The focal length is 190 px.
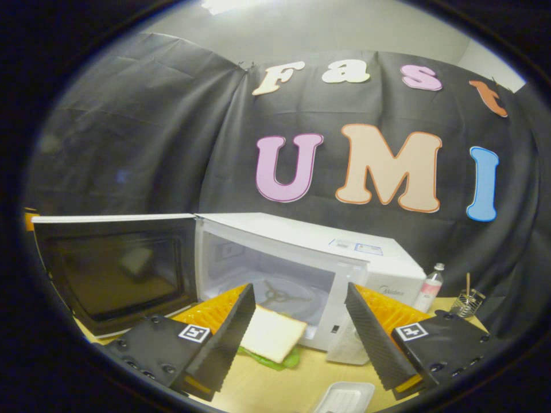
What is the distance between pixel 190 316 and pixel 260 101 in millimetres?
987

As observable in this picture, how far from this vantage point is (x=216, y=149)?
2.920 ft

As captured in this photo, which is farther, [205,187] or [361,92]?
[205,187]

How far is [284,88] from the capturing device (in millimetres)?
740

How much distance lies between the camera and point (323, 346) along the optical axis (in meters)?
0.22

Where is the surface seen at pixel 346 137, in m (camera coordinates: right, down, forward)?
(0.242, -0.280, 0.576)

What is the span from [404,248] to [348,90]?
72.2 centimetres

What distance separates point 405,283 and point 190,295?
41.2cm

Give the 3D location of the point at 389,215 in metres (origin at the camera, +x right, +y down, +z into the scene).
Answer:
(0.351, 0.030, 0.495)

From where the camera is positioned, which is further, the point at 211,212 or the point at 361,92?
the point at 211,212

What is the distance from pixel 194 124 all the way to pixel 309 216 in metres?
0.76

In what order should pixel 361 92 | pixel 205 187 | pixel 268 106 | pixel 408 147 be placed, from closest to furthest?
pixel 408 147
pixel 361 92
pixel 268 106
pixel 205 187

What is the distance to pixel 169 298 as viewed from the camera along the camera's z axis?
0.29 m

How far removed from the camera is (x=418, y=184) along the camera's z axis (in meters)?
0.45

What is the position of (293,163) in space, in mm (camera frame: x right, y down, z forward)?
(63, -184, 672)

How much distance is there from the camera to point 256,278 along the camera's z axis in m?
0.46

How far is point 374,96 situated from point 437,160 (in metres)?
0.38

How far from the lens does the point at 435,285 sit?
1.004 ft

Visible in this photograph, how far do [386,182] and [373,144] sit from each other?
156 millimetres

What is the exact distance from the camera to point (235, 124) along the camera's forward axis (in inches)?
33.30

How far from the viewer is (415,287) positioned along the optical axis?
14.9 centimetres

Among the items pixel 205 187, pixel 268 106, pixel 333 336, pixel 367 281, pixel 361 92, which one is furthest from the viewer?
pixel 205 187

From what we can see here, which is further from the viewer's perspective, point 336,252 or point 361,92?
point 361,92
